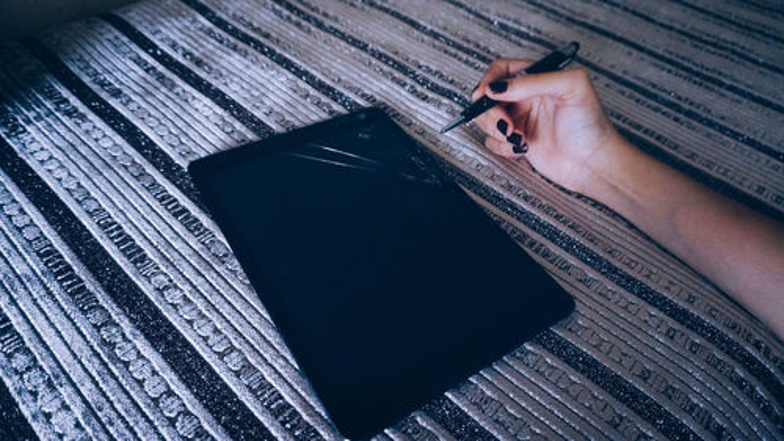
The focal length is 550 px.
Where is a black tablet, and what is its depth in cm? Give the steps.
Location: (373, 266)
Endpoints: (232, 149), (493, 360)
Apparent size = sqrt((493 - 232)^2 + (360 - 149)^2) = 336 px
Physical size: about 19.9 cm
Distance = focal length * physical size / apparent size = 550 * 19.9 / 336 = 32.6 cm
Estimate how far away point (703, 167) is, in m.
0.424
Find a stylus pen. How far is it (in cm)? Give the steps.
Location: (535, 68)
Endpoints: (441, 132), (579, 44)
Apparent size = sqrt((579 - 441)^2 + (132 - 44)^2) = 164 px
Physical size: about 13.8 cm
Distance = focal length * physical size / apparent size = 550 * 13.8 / 164 = 46.3 cm
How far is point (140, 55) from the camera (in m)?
0.439
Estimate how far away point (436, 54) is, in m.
0.489
